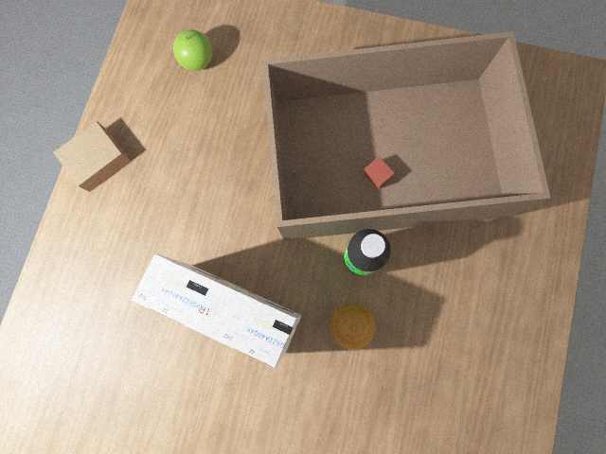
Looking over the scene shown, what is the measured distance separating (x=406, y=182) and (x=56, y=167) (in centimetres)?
149.1

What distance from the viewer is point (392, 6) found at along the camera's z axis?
1.704m

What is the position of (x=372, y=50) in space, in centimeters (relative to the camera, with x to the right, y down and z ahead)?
(10.5, -26.6, 61.8)

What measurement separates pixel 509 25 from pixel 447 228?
141.7cm

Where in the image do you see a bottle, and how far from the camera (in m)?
[366,253], 0.531 m

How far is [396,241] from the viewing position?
682mm

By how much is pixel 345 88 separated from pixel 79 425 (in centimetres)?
70.3

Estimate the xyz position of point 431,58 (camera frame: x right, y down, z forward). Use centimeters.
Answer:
(20.3, -26.7, 64.8)

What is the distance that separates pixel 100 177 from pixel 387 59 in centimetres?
51.7

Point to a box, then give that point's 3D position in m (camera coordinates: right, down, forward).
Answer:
(218, 308), at (-0.107, 0.104, 0.518)

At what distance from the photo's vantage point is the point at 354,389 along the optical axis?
25.25 inches

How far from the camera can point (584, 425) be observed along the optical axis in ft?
4.517

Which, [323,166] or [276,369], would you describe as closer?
[276,369]

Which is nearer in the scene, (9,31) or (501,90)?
(501,90)

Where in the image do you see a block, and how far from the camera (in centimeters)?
(378, 172), 67.8 centimeters

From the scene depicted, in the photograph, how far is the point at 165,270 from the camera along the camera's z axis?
530 millimetres

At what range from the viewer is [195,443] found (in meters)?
0.636

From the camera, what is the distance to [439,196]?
691 mm

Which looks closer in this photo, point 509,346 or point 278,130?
point 509,346

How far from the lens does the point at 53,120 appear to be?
1.665 meters
